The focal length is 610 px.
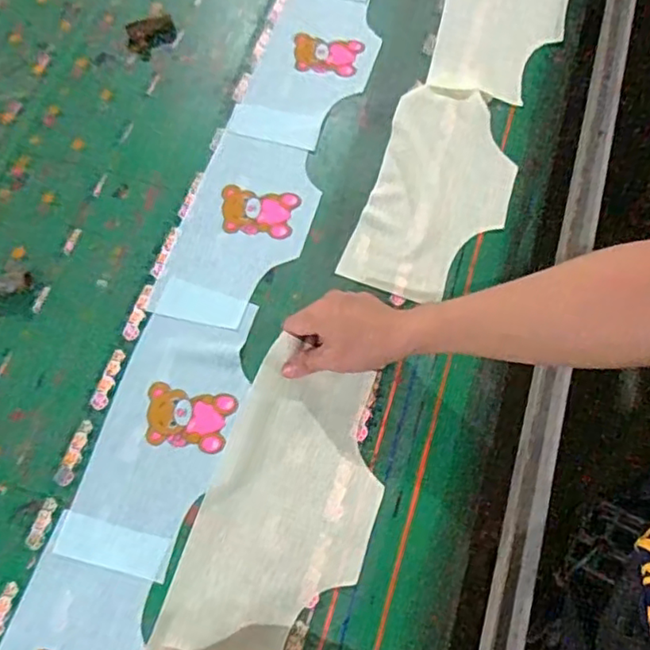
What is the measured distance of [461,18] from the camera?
771 mm

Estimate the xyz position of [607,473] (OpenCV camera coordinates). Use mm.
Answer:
(271, 142, 558)

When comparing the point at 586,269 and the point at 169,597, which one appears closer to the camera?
the point at 586,269

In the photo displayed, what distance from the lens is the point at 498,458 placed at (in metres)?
0.565

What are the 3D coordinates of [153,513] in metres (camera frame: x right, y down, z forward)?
(-0.156, 0.173, 0.559)

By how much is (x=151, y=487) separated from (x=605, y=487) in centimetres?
42.7

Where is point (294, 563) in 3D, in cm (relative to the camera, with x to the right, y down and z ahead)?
(-2.7, 21.2, 53.3)

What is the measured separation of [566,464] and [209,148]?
0.519 metres

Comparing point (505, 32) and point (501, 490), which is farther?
point (505, 32)

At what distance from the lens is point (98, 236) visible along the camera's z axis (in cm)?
68.7

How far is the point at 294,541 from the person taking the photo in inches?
21.27

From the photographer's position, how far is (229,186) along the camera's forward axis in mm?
704

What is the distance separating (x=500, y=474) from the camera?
22.06 inches

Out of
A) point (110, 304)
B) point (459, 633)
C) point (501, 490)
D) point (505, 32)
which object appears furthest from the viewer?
point (505, 32)

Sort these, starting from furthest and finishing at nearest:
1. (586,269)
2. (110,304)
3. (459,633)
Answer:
(110,304) → (459,633) → (586,269)

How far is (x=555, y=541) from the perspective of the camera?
0.560 m

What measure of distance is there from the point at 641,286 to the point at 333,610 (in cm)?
35.9

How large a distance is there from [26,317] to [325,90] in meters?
0.419

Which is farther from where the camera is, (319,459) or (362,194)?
(362,194)

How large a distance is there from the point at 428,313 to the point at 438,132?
294 millimetres

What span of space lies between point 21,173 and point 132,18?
24.9cm

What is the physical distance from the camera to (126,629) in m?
0.522

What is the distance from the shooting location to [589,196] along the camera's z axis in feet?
2.087
